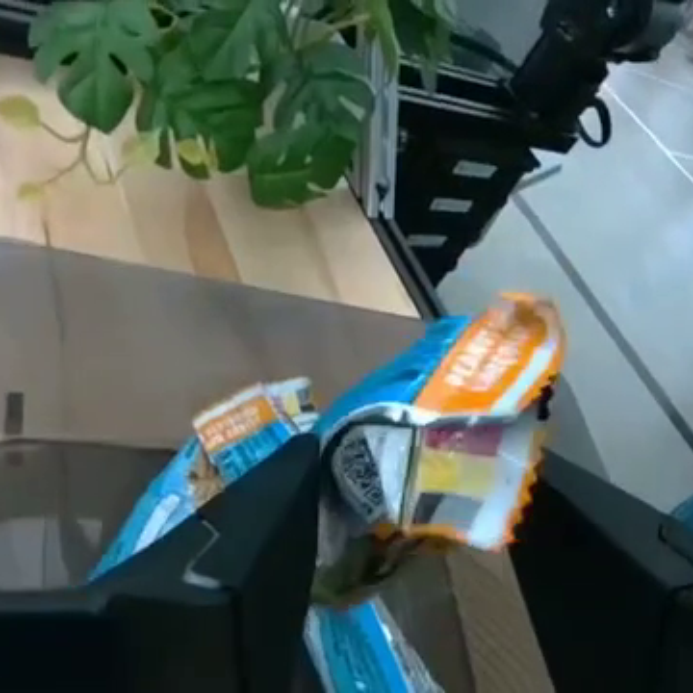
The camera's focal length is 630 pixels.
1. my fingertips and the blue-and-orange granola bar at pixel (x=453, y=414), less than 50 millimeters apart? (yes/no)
Yes.
